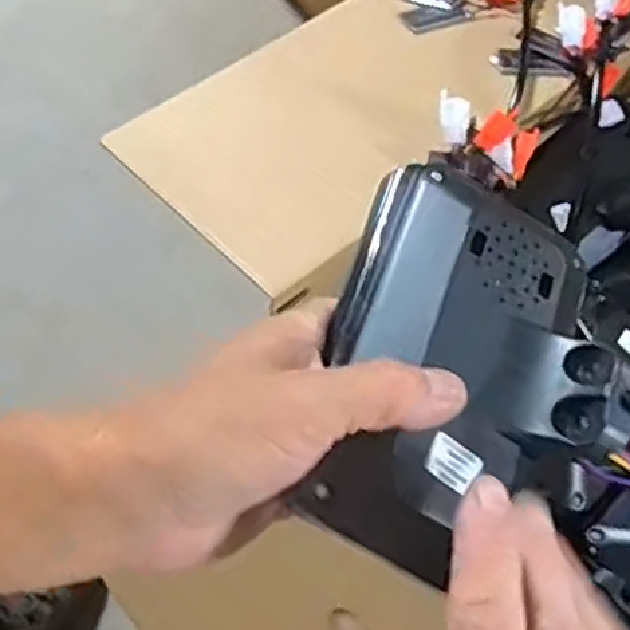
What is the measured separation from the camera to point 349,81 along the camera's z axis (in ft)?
2.094

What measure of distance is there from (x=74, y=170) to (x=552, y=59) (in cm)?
57.4

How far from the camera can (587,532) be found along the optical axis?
1.903ft

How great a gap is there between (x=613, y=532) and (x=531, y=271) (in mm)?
291

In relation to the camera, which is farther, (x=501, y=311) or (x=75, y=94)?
(x=75, y=94)

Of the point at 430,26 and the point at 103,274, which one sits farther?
the point at 103,274

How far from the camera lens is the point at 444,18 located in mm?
673

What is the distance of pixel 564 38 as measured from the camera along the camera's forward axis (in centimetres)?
62.0

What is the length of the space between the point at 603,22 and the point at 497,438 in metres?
0.452

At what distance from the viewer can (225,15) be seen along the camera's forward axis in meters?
1.115

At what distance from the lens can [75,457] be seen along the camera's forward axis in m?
0.270

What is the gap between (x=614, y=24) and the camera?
2.157ft

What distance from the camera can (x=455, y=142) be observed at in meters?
0.551

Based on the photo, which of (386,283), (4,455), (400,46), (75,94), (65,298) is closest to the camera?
(4,455)

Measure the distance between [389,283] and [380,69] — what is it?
0.361 m

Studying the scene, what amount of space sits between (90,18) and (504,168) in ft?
2.443

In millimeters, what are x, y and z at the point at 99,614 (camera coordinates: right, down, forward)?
(-203, 273, 782)

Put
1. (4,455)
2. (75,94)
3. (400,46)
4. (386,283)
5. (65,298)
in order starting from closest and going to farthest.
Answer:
(4,455), (386,283), (400,46), (65,298), (75,94)

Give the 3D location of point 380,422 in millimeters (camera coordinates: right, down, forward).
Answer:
(21, 35, 289)

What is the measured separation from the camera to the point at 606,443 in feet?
1.021

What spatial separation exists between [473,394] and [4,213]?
0.741m

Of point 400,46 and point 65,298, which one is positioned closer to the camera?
point 400,46

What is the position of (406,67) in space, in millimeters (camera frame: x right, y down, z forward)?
(73, -199, 641)
